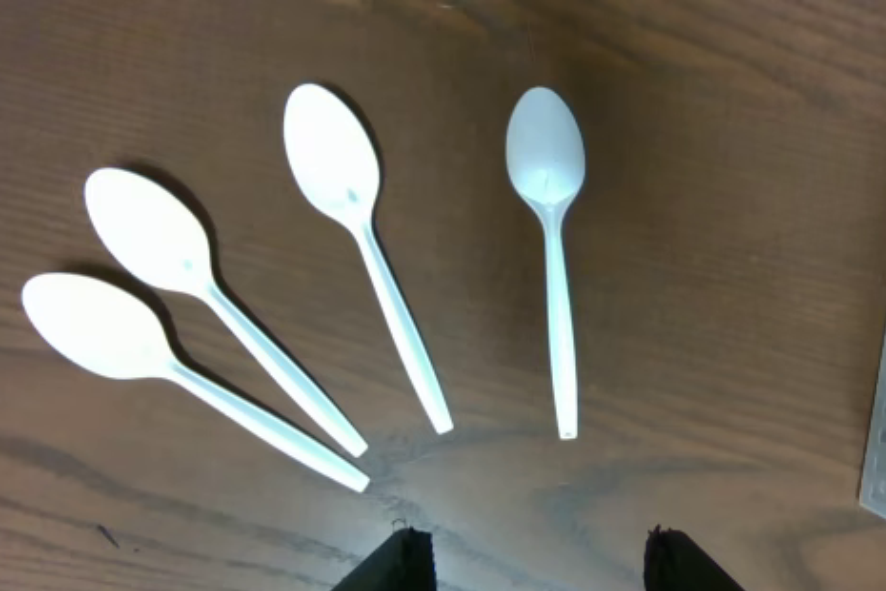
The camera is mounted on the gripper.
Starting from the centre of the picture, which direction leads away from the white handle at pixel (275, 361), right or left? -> Right.
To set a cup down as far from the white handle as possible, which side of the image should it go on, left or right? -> Right.
